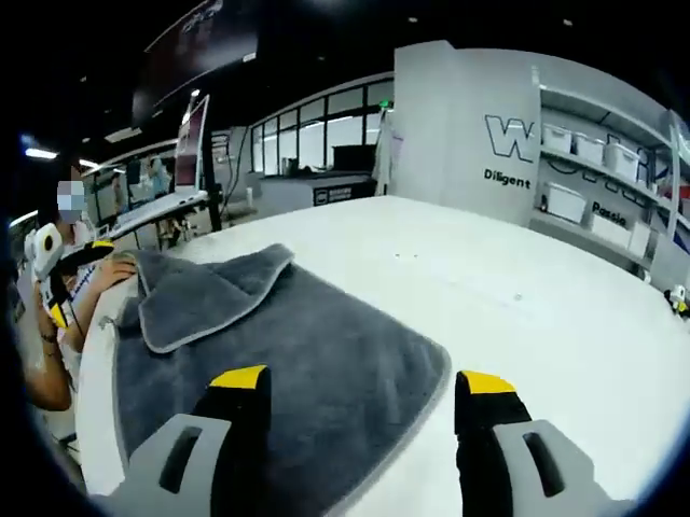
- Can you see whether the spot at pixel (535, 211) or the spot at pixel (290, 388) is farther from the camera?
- The spot at pixel (535, 211)
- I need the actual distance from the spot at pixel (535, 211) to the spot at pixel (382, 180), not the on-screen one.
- 1.65 metres
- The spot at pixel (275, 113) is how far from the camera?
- 4.56 metres
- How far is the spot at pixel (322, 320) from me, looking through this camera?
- 0.25 metres
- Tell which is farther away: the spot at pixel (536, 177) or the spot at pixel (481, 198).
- The spot at pixel (481, 198)
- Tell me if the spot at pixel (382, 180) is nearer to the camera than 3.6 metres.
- Yes
